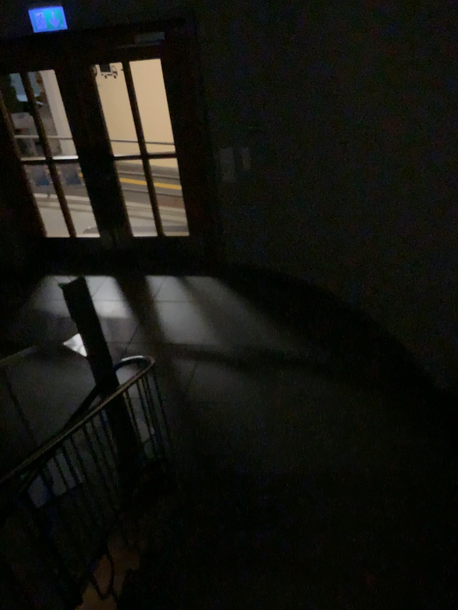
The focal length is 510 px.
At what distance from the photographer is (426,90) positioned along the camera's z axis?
3023 mm

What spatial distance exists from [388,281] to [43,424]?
2.86 metres

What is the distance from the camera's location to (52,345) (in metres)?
4.70

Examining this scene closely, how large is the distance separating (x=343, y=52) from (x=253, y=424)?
2.68 m

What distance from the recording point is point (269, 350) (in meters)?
4.29

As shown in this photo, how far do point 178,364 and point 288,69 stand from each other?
2.52 m

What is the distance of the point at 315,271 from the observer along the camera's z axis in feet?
16.0

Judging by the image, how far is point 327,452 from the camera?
3324 mm

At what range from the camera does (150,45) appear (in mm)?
4582

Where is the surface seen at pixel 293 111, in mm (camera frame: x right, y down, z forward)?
(534, -1521, 4180)

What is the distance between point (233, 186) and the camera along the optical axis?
500 cm

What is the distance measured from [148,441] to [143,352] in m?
1.05

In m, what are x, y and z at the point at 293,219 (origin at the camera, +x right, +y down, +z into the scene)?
(0.61, -0.74, 4.78)

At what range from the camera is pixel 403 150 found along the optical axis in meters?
3.38

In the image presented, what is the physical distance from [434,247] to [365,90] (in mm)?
1180

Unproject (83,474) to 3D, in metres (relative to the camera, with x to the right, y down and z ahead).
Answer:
(-0.69, 0.84, 2.46)

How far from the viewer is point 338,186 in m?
4.14
